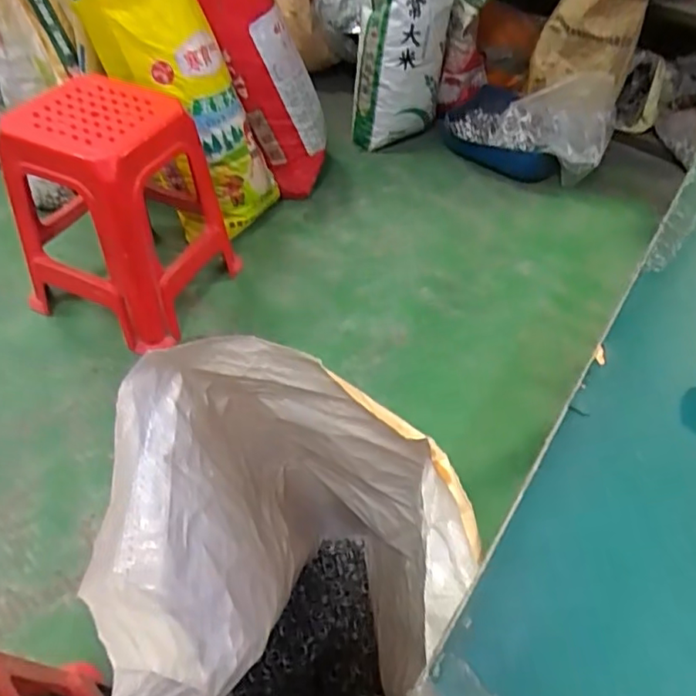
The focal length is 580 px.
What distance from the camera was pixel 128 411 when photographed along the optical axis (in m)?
0.475

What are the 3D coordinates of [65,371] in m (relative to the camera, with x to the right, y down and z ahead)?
(-0.686, 0.057, 1.422)

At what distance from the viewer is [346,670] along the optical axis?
0.924m

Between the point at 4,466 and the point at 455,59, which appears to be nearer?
the point at 4,466

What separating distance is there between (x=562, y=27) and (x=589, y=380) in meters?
1.808

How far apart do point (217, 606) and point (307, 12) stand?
2139 millimetres

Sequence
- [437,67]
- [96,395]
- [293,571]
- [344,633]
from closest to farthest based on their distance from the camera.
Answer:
[293,571]
[344,633]
[96,395]
[437,67]

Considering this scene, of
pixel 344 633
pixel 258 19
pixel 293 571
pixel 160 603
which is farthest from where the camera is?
pixel 258 19

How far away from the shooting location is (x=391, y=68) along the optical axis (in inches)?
76.42

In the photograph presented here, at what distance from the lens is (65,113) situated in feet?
4.179

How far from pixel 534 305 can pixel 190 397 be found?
1.317 metres

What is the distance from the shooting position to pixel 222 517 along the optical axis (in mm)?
532

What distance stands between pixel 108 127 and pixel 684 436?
121.2 cm

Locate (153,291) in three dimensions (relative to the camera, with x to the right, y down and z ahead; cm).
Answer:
(-45.9, -13.4, 137.8)

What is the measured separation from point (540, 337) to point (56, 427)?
124.6 centimetres

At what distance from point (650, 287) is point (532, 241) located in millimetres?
1276

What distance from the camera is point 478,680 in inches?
13.28

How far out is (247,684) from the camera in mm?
849

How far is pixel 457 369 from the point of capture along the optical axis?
1.435 metres

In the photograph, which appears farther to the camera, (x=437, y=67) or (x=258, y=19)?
(x=437, y=67)

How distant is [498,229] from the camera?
5.921 feet

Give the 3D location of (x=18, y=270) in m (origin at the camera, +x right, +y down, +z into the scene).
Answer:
(-0.885, -0.208, 1.572)
